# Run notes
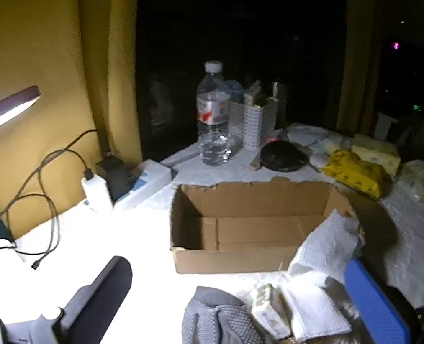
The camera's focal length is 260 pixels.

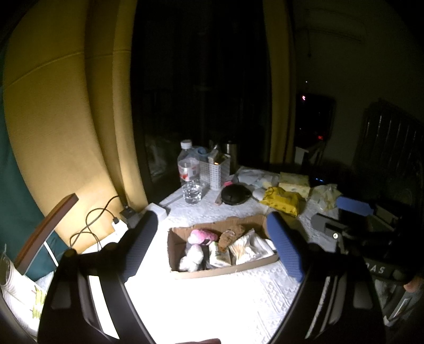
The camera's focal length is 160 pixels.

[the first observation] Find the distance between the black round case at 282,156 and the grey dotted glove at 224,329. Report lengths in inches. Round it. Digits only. 15
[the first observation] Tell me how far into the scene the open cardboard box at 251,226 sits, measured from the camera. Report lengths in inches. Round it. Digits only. 16
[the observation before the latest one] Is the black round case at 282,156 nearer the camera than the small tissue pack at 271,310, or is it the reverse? small tissue pack
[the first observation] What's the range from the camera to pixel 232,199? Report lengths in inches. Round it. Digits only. 16
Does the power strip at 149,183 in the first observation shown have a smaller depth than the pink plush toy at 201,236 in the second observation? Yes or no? No
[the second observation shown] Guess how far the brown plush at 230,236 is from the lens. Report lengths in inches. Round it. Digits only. 14
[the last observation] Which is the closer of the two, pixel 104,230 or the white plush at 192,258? white plush at 192,258
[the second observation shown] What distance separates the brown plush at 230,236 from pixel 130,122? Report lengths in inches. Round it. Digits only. 14
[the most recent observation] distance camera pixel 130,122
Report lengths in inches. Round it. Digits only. 13
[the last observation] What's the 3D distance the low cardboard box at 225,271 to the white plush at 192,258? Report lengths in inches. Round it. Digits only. 3
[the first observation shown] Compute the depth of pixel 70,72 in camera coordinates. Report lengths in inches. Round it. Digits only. 12
